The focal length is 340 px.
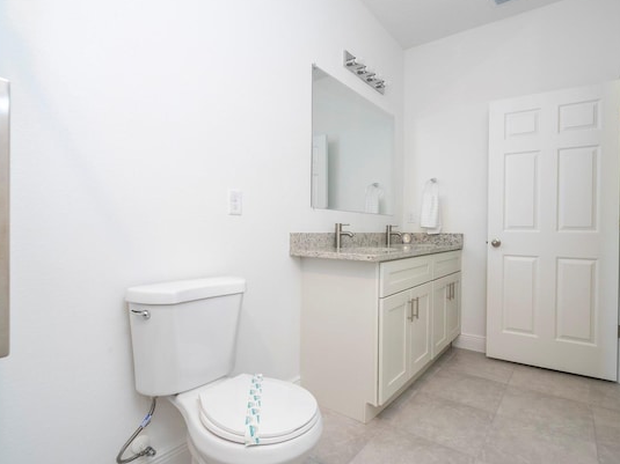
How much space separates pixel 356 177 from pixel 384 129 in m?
0.60

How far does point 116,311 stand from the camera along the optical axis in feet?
3.89

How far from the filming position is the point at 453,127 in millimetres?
2701

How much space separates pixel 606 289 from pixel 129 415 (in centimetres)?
265

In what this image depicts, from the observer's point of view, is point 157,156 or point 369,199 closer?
point 157,156

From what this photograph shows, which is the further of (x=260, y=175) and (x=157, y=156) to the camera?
(x=260, y=175)

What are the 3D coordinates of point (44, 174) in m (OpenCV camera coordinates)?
(-0.77, -0.17, 1.03)

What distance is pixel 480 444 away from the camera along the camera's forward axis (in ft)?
4.83

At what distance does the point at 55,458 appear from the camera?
1067mm

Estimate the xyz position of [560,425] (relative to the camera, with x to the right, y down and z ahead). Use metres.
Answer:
(1.22, 0.94, 1.60)

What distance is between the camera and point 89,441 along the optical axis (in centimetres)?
113

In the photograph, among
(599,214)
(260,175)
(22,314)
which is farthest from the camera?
(599,214)

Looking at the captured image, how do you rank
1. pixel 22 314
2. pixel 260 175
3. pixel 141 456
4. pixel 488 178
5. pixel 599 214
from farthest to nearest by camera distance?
pixel 488 178 > pixel 599 214 > pixel 260 175 > pixel 141 456 > pixel 22 314

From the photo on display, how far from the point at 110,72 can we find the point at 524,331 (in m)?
2.75

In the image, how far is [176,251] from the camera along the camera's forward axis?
1.34 metres

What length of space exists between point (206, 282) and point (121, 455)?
623 millimetres

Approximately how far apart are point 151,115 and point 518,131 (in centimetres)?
232

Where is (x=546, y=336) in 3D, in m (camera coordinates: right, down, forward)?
(1.62, 0.71, 2.24)

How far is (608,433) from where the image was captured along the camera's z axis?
1532 mm

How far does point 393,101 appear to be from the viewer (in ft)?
9.18

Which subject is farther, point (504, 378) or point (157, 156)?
point (504, 378)

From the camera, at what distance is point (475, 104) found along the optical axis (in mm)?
2604

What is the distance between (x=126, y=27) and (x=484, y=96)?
2449 millimetres
